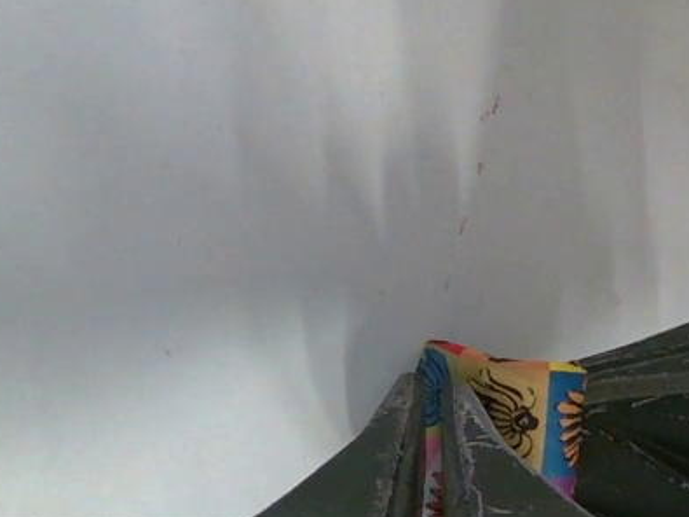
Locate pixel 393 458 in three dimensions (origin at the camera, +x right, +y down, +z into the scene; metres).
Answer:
(0.007, 0.027, 0.098)

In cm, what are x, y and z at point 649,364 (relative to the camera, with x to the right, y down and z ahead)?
(6.4, 2.2, 14.9)

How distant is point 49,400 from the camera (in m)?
0.139

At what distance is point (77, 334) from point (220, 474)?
39 millimetres

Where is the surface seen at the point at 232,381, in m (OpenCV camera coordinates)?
(-0.022, 0.025, 0.154)

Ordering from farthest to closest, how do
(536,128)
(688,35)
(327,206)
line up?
(688,35) → (536,128) → (327,206)

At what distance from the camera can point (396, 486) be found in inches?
3.56

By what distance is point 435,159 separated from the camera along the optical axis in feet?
0.581

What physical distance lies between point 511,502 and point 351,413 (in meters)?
0.087

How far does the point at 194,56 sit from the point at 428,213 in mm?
61

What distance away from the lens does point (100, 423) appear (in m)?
0.143

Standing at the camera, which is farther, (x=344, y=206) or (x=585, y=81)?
(x=585, y=81)

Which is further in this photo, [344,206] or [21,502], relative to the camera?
[344,206]

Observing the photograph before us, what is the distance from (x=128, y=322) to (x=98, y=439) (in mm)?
22

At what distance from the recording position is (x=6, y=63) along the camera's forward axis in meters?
0.136

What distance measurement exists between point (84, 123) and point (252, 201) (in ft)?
0.110

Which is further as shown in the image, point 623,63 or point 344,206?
point 623,63

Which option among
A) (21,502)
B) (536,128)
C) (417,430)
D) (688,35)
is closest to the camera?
(417,430)

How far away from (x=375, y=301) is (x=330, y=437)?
0.104 feet

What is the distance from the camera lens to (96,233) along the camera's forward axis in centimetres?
14.3

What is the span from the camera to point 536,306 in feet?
0.631

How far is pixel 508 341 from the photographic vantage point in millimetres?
188

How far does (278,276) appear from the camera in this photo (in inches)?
6.25
